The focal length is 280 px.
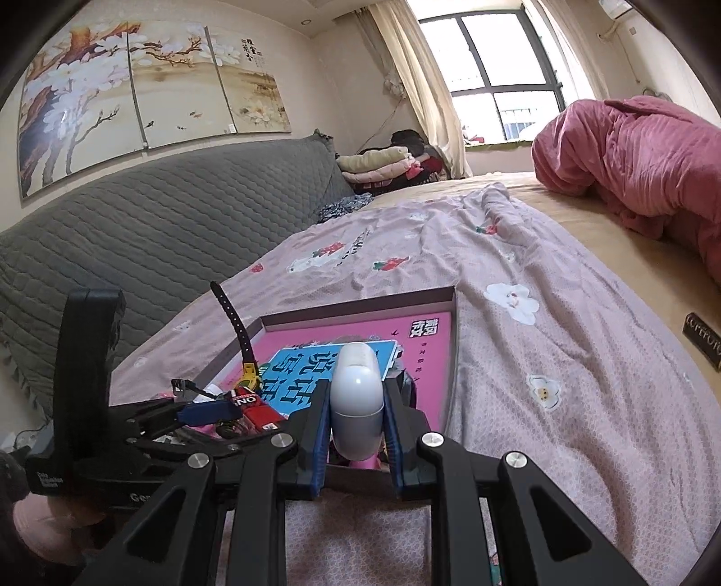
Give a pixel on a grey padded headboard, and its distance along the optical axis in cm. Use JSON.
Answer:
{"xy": [134, 243], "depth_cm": 62.0}

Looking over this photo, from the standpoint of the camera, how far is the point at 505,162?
2167 millimetres

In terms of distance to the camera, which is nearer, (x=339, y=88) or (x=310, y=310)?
(x=310, y=310)

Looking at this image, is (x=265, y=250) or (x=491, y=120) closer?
(x=265, y=250)

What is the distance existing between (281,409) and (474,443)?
7.15 inches

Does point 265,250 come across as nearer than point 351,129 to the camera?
Yes

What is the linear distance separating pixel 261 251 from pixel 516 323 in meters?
1.041

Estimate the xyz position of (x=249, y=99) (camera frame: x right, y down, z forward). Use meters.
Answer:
(-0.707, -1.401, 1.279)

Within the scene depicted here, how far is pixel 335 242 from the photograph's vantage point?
798 mm

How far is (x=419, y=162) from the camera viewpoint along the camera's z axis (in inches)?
75.05

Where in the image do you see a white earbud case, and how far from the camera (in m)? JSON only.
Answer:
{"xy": [355, 374], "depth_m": 0.107}

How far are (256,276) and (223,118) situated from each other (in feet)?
3.813

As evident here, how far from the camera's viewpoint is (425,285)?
415mm

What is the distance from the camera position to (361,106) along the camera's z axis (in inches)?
89.34

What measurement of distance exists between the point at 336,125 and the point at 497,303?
8.922 ft

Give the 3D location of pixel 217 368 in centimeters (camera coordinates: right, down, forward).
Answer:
(-19.5, 7.2, 34.2)

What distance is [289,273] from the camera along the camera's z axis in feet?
2.227

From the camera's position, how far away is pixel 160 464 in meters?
0.089

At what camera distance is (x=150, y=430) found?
0.470 feet
